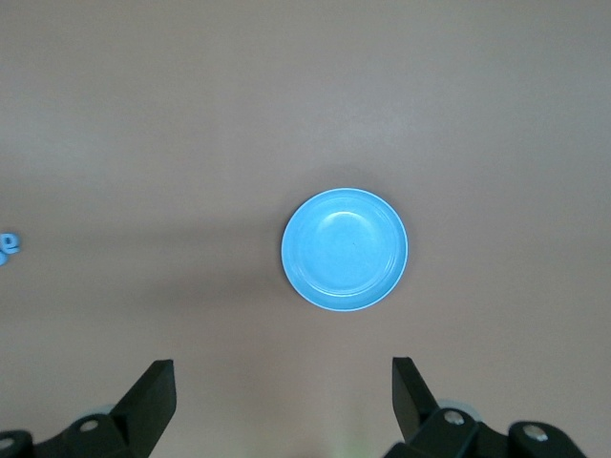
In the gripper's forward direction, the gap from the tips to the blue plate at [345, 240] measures 43.3cm.
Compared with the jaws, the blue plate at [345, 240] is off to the right.
